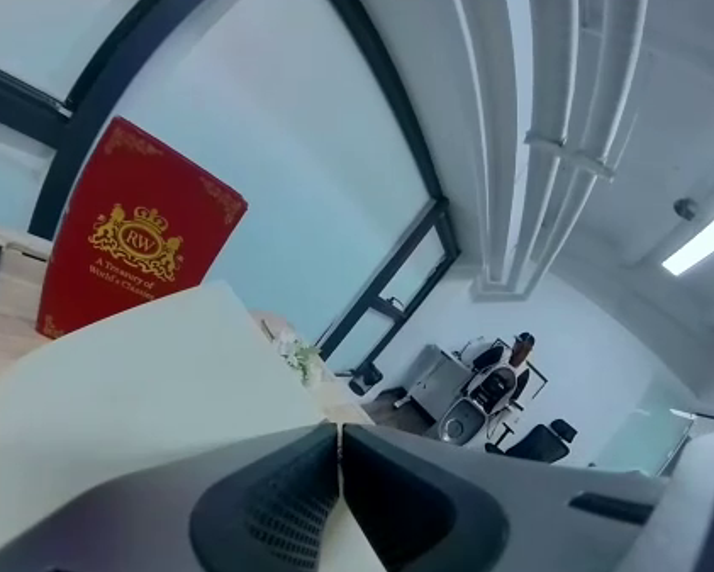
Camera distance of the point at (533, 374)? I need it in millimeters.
~2415 millimeters.

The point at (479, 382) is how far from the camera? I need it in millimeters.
~2062 millimeters.

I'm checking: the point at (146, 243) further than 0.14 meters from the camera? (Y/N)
Y.

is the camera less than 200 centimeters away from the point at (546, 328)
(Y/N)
N.

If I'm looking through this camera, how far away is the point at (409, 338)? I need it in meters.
~2.672 meters.

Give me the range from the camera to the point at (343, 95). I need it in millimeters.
~901 millimeters.

